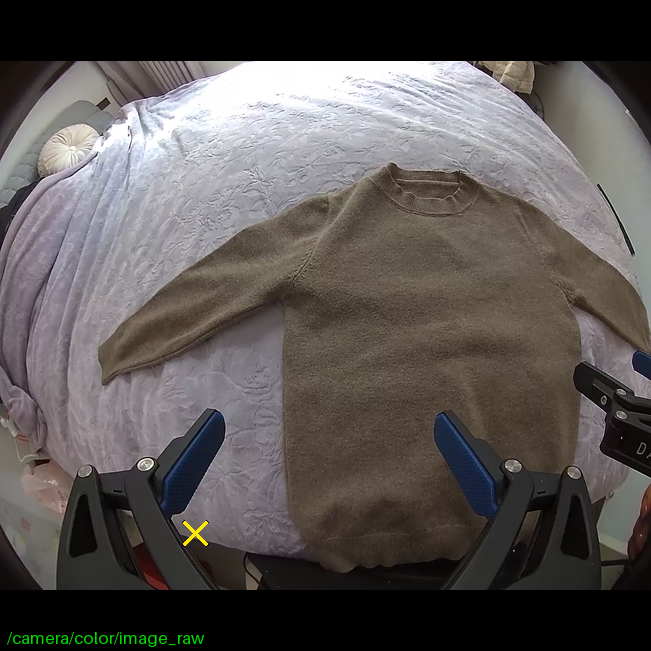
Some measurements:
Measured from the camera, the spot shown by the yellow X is 23 centimeters away.
